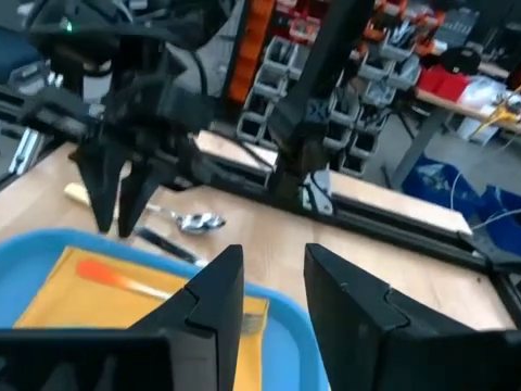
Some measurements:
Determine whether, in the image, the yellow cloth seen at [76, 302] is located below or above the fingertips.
Below
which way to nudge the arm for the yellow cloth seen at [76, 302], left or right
Left
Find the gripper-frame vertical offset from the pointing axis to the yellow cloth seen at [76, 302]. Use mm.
Down 162 millimetres
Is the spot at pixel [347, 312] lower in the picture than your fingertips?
Yes
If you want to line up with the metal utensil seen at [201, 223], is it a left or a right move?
Left
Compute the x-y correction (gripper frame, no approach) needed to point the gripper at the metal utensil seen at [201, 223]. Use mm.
Left 61 millimetres, then down 142 millimetres
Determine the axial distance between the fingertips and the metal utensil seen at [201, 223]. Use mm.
About 332 millimetres
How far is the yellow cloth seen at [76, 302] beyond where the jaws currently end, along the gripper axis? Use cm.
About 18.9 centimetres
